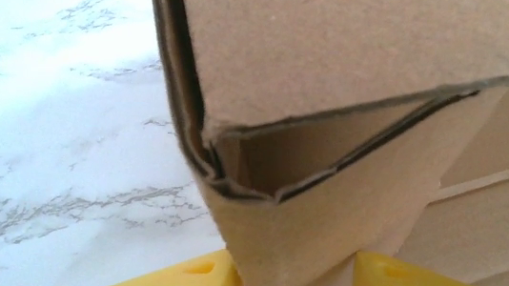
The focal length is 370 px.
my fingertips and the paper box near (374, 42): how far apart? 6.3 cm, roughly.
